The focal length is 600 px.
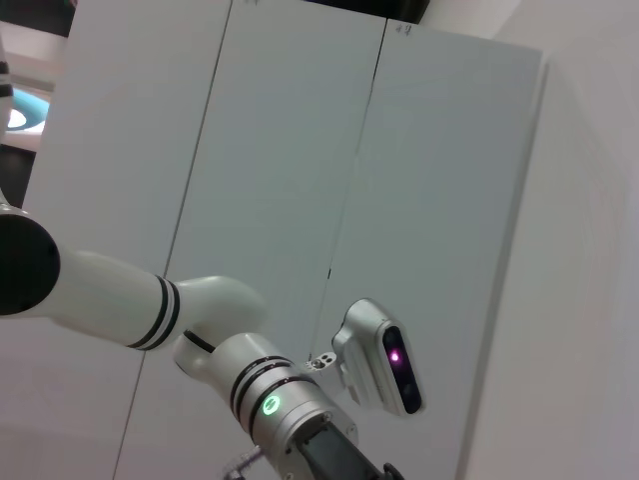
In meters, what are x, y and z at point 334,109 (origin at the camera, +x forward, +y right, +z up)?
(1.451, 0.021, 0.320)

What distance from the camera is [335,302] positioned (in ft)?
4.67

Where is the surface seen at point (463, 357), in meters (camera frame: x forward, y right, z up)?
(1.391, 0.315, -0.263)

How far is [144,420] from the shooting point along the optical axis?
143.6 centimetres

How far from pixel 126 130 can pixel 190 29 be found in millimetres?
290

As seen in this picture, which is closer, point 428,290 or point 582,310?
point 582,310

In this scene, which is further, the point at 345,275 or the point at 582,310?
the point at 345,275

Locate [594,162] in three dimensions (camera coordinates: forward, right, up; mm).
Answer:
(1071, 471, 141)

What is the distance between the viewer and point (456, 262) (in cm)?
141.0

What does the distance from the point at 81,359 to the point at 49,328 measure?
107 mm

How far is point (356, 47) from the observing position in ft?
4.76

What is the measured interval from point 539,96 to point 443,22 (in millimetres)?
1481

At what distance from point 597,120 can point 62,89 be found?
1.20 meters

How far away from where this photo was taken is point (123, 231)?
1468 millimetres

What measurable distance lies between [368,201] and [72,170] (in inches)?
28.39

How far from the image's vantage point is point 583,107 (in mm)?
1167

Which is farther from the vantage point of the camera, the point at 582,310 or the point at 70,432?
the point at 70,432

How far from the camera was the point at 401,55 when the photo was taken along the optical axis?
1.45m

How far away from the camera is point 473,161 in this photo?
55.99 inches

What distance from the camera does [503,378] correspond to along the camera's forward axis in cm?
126.1

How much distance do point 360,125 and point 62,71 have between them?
73.8 cm
